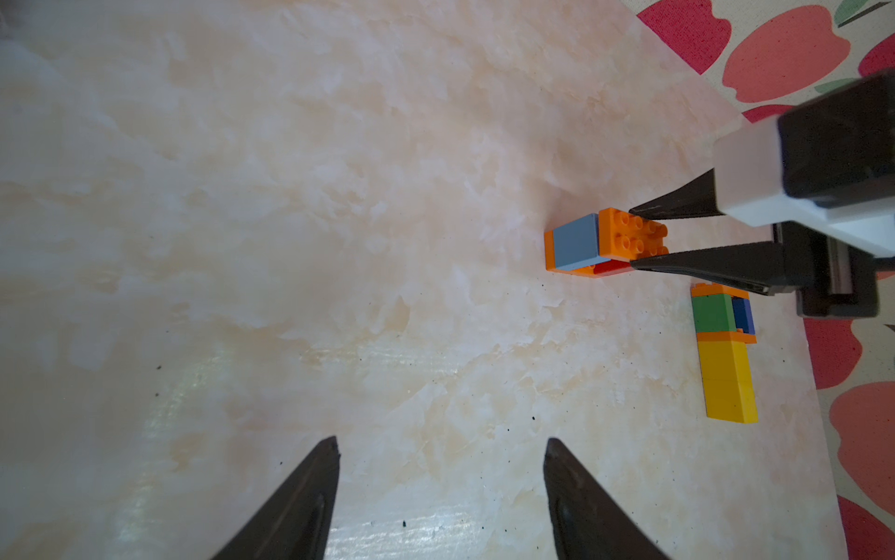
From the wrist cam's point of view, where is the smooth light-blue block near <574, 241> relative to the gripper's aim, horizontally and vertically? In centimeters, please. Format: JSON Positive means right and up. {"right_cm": 10.1, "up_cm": 0.1}
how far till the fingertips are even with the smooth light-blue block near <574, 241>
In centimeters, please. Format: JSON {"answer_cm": 16.1}
